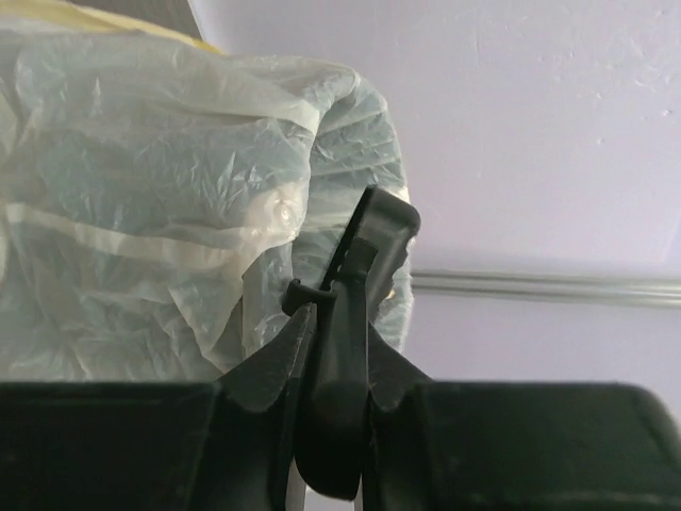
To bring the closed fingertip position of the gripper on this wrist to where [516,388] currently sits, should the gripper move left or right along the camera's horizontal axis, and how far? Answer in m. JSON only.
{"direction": "right", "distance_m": 0.017}

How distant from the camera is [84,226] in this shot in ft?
0.577

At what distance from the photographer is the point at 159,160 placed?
6.64 inches

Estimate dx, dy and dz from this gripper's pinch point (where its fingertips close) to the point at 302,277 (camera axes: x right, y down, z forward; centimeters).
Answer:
(-2.6, -0.3, 22.1)

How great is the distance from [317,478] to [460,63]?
513 millimetres

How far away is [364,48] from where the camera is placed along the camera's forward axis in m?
0.504

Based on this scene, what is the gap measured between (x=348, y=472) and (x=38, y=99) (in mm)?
208

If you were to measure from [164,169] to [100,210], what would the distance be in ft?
0.111

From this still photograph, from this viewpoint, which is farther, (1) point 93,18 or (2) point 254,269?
(1) point 93,18

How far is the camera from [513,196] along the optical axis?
58.4 cm

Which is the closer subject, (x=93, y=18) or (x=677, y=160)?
(x=93, y=18)

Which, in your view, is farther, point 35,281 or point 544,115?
point 544,115

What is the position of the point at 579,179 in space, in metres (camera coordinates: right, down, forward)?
(0.320, -0.106, 0.542)

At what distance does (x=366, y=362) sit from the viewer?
9.0 cm

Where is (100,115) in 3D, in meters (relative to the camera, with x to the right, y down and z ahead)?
(-0.102, -0.063, 0.181)

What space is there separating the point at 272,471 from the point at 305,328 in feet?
0.176

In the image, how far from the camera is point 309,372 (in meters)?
0.090

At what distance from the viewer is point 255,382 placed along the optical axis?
0.251ft

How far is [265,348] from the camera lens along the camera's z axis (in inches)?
3.88

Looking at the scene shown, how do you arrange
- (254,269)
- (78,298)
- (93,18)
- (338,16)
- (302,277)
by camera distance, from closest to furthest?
1. (254,269)
2. (78,298)
3. (93,18)
4. (302,277)
5. (338,16)

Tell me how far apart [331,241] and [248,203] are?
211 millimetres

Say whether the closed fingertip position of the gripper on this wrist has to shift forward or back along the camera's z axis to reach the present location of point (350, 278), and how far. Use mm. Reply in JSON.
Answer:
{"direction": "forward", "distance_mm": 20}

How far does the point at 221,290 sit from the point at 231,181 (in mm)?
42

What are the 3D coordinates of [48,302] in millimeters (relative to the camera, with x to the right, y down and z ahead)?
(-144, 21, 208)

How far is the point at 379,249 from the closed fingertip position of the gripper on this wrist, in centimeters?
4.5

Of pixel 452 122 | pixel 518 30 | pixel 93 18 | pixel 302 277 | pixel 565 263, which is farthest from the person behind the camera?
pixel 565 263

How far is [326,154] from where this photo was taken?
1.039 feet
